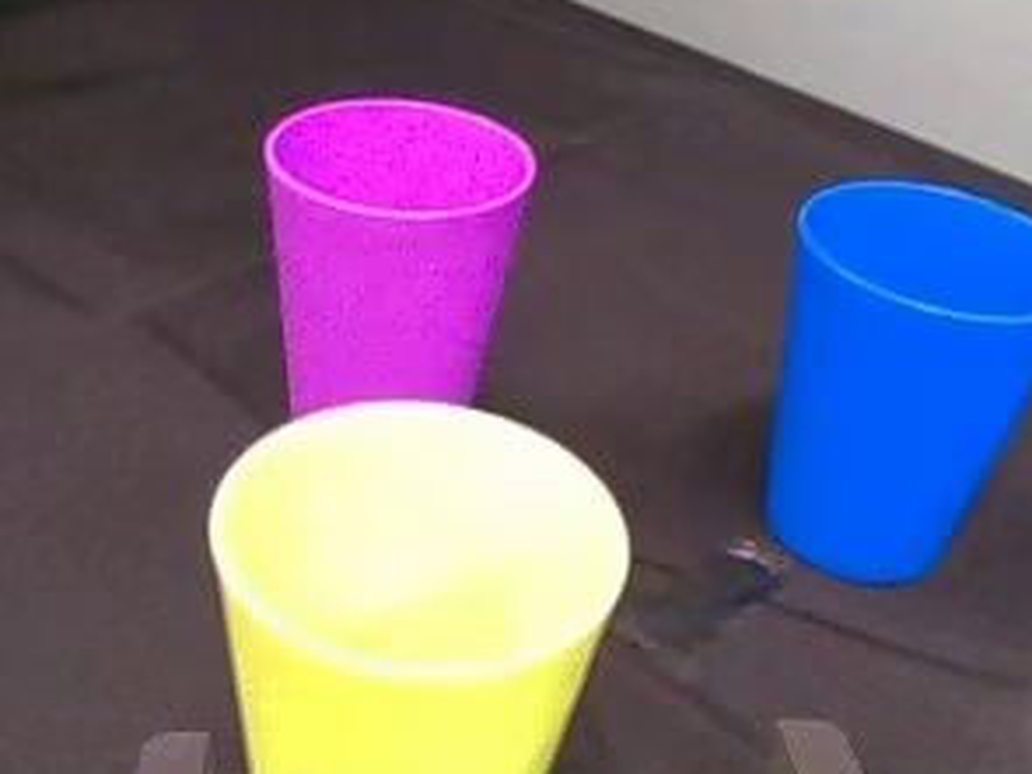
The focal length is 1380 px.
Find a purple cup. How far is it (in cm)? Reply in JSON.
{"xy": [442, 180], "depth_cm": 35.6}
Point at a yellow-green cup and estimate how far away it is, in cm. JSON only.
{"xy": [418, 558], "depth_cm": 24.6}
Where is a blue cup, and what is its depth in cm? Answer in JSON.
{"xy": [995, 285], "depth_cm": 32.8}
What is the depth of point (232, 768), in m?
0.270
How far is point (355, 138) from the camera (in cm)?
35.4
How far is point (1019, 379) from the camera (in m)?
0.294
